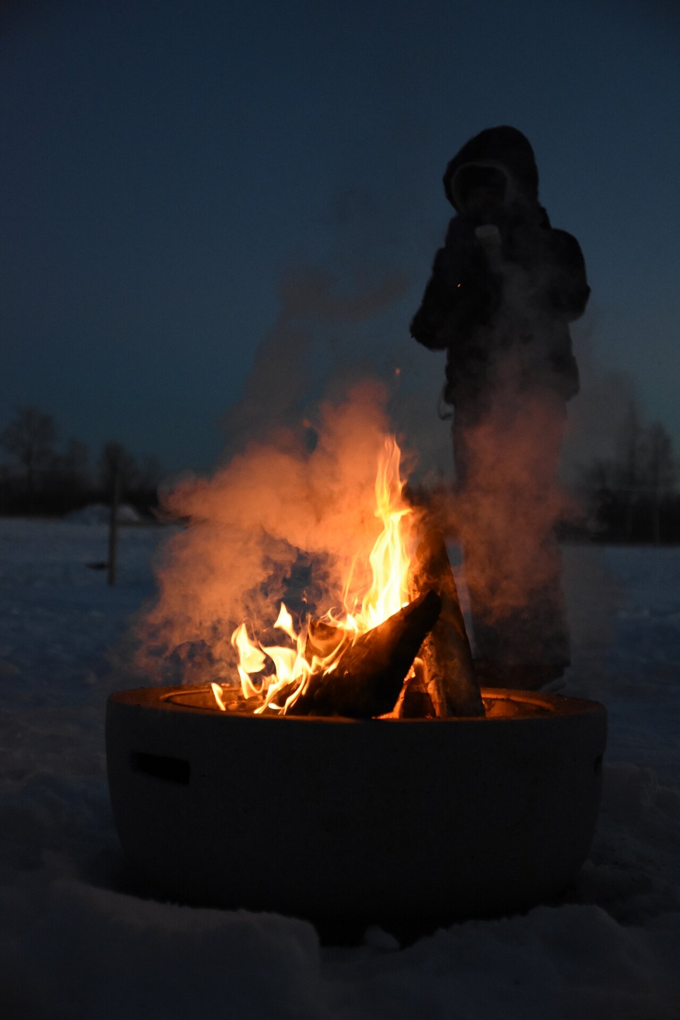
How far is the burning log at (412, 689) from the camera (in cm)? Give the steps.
Opposite edges: (418, 656), (392, 717)
Physical span ≈ 20.0 cm
Apparent span = √((418 - 392)² + (717 - 656)²) = 66 px
Focal length ≈ 820 px
Depth = focal length · physical span / apparent span = 820 · 20.0 / 66 = 248.5 cm
